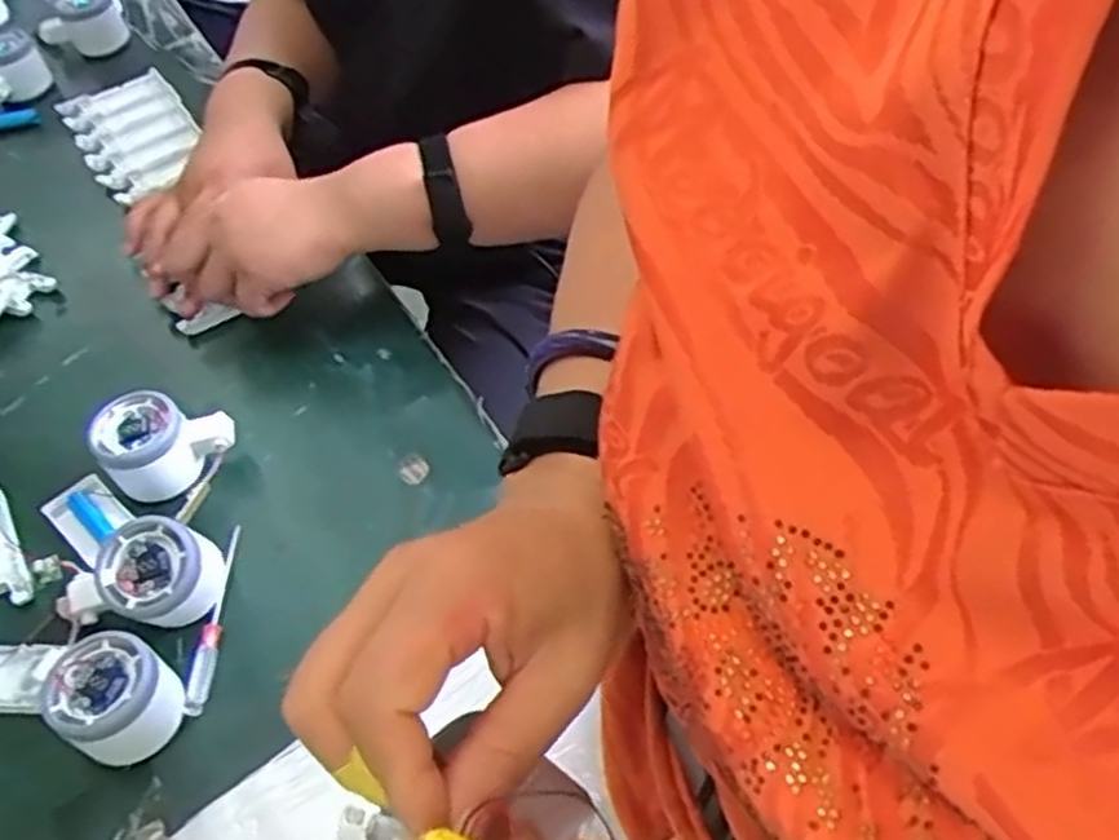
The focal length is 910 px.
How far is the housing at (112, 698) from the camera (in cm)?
49.7
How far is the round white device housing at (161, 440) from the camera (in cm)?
60.8
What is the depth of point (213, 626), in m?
0.546
